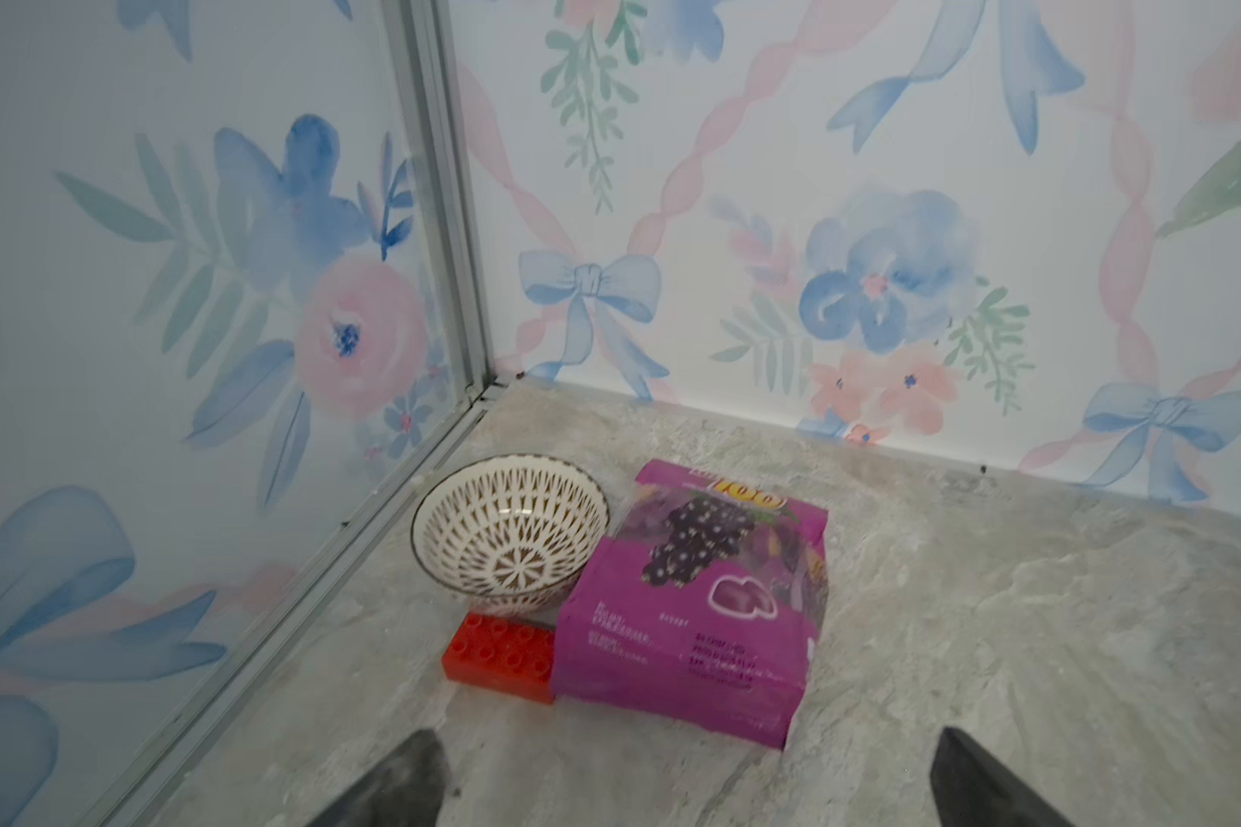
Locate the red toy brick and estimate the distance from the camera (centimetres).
(497, 657), 28cm
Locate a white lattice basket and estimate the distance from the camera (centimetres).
(509, 540), 35cm
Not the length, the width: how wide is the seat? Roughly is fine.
seat not visible
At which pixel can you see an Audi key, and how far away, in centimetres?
can't see any Audi key
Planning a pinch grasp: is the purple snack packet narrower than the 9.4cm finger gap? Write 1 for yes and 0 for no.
0
